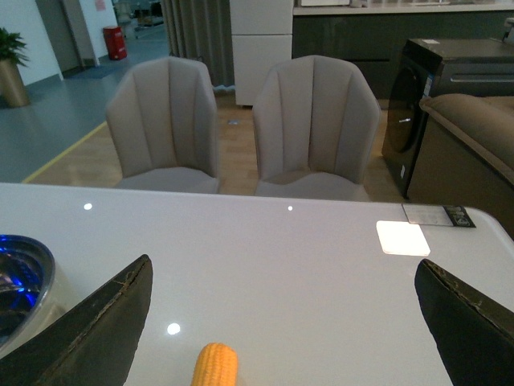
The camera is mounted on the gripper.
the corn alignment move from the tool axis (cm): 5.6 left / 28.3 down
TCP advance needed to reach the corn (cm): 14.2
